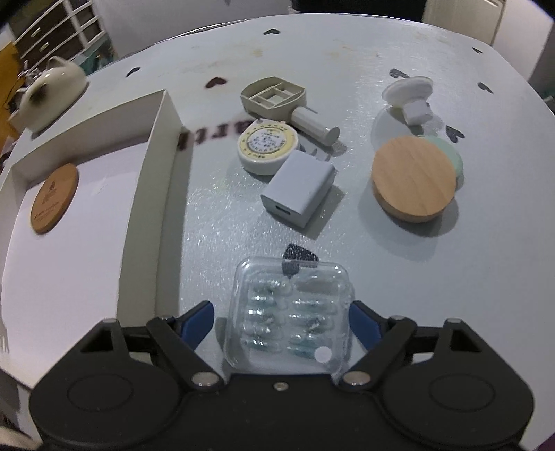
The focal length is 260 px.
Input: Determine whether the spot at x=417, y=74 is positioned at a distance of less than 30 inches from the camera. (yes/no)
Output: yes
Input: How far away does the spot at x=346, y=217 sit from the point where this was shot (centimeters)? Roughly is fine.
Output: 18 centimeters
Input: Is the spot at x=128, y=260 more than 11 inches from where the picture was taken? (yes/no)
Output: no
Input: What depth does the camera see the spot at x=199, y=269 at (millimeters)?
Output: 179 millimeters
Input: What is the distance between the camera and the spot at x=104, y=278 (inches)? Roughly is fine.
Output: 7 inches
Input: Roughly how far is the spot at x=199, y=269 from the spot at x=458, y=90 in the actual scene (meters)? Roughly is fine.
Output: 0.37 meters
